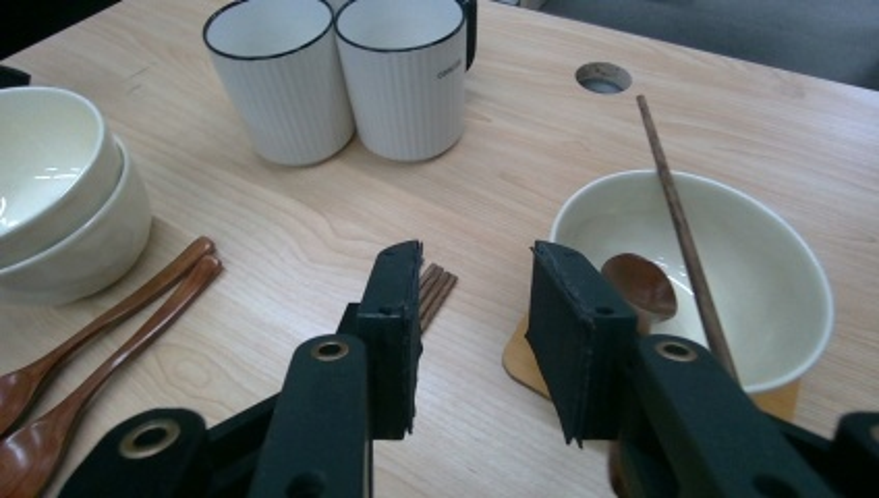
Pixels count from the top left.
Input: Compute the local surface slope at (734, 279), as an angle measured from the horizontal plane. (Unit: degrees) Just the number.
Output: 68
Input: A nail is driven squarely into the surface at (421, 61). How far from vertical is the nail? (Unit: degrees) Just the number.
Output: 88
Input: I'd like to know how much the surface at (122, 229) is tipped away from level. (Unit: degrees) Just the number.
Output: 73
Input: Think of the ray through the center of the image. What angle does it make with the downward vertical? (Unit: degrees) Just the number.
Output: 36
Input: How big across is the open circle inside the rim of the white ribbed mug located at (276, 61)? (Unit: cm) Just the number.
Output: 7.8
